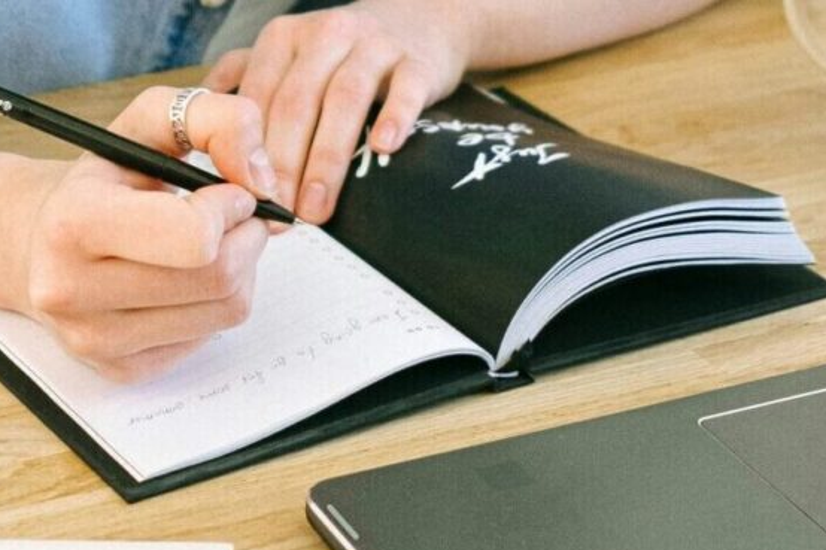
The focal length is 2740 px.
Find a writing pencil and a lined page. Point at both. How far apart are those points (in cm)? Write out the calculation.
Writing pencil: at (79, 133), depth ≈ 90.2 cm
Lined page: at (245, 364), depth ≈ 91.3 cm
Gap across the image ≈ 9.3 cm
Depth gap = 91.3 - 90.2 = 1.1 cm
Straight-line distance = sqrt(gap across the image^2 + depth gap^2) = sqrt(9.3^2 + 1.1^2) = 9.4 cm
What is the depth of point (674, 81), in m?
1.168
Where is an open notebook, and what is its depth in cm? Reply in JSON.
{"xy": [422, 289], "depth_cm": 95.3}
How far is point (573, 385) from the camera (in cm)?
91.6
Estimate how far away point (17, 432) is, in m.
0.890
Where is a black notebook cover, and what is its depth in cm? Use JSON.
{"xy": [443, 380], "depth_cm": 90.9}
